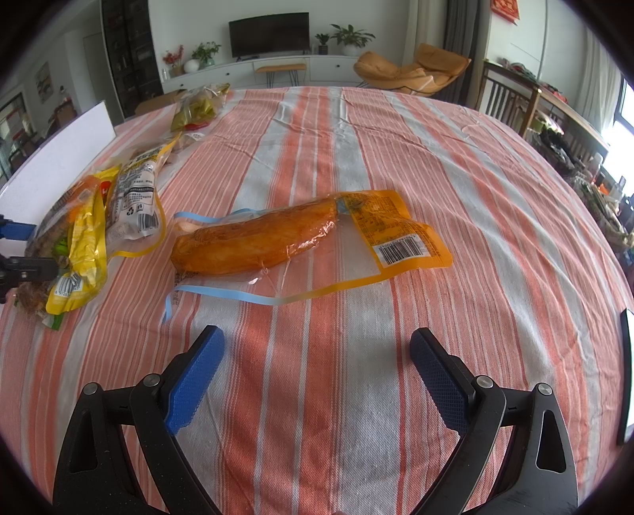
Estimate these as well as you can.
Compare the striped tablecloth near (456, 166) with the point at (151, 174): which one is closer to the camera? the point at (151, 174)
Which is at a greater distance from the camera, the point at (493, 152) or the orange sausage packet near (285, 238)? the point at (493, 152)
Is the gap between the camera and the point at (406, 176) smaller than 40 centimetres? yep
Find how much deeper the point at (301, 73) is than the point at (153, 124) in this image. 155.5 centimetres
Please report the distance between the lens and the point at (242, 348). 10.5 centimetres
